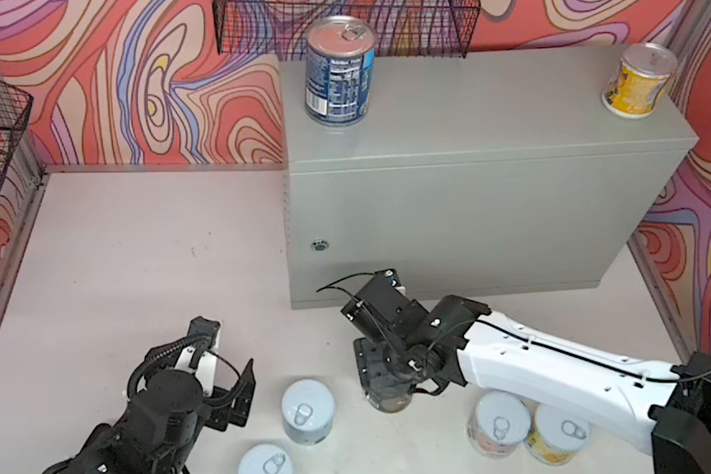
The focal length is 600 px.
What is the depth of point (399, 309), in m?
0.673
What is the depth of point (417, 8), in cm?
104.5
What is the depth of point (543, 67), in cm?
89.4
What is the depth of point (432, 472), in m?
0.854
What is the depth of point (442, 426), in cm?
89.7
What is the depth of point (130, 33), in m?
1.053
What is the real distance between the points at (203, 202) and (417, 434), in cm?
64.3
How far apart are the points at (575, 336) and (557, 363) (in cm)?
52.2
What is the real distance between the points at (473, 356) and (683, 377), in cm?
16.8
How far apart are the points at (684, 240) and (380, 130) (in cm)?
64.1
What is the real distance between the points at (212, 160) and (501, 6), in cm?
62.6
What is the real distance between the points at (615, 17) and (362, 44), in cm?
58.4
